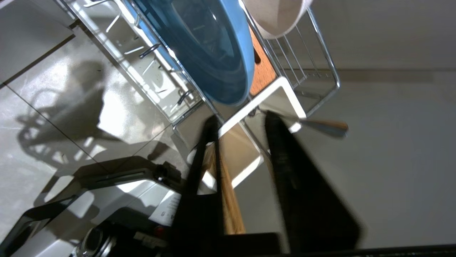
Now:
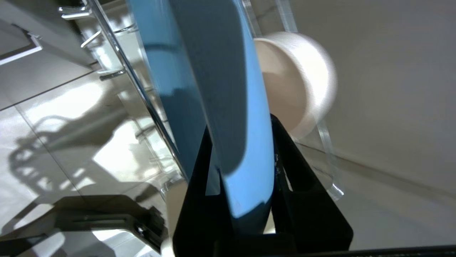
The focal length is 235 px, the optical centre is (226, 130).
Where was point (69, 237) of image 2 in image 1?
[97, 193]
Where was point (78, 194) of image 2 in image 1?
[94, 162]
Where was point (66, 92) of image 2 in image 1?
[54, 64]
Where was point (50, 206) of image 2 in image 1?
[71, 177]
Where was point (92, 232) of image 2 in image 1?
[117, 186]
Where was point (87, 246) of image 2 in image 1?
[115, 198]
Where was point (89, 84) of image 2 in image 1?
[74, 51]
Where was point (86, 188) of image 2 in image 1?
[100, 155]
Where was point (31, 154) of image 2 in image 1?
[38, 131]
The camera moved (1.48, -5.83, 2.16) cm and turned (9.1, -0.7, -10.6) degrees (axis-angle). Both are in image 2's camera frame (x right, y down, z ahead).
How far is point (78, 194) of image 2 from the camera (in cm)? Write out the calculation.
In image 1: (94, 162)
Lens distortion: small
Without the rotation = (94, 162) rotated by (-9.1, 0.7, 10.6) degrees = (87, 175)
Parallax in y = 175 - 194 = -19 px
Pixels from centre = 175 - 130 = 45 px
Depth = (focal length * move down - pixels from centre * move ahead) / parallax = (235 * (-5.83) - 45 * 2.16) / (-19) = (-1370.05 - 97.2) / (-19) = -1467.25 / (-19) = 77.2 cm
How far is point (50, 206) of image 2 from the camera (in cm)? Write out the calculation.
In image 1: (71, 177)
Lens distortion: small
Without the rotation = (71, 177) rotated by (-9.1, 0.7, 10.6) degrees = (60, 186)
Parallax in y = 186 - 206 = -20 px
Pixels from centre = 186 - 130 = 56 px
Depth = (focal length * move down - pixels from centre * move ahead) / parallax = (235 * (-5.83) - 56 * 2.16) / (-20) = (-1370.05 - 120.96) / (-20) = -1491.01 / (-20) = 74.6 cm
